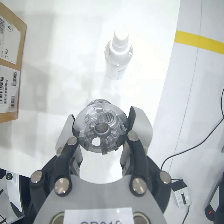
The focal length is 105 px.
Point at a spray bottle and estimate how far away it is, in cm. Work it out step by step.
Position in the image: (118, 59)
Edge pixels: (105, 47), (130, 60)
Size in pixels = sqrt((130 - 105)**2 + (60 - 47)**2) = 28 px
Real size ~ 3.8 cm
Depth = focal length * real size / size in pixels = 105 * 3.8 / 28 = 14.2 cm
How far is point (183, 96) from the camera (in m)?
0.79
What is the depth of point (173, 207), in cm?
93.6
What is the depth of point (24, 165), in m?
0.28
